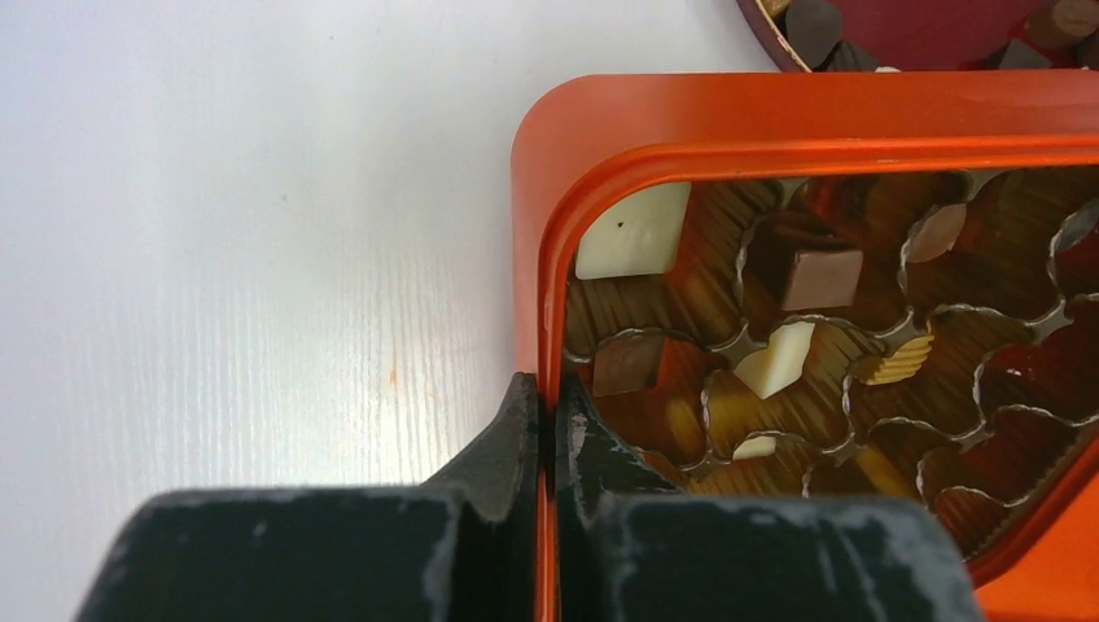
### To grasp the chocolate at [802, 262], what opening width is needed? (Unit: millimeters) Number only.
31

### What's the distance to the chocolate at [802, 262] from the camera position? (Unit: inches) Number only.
5.4

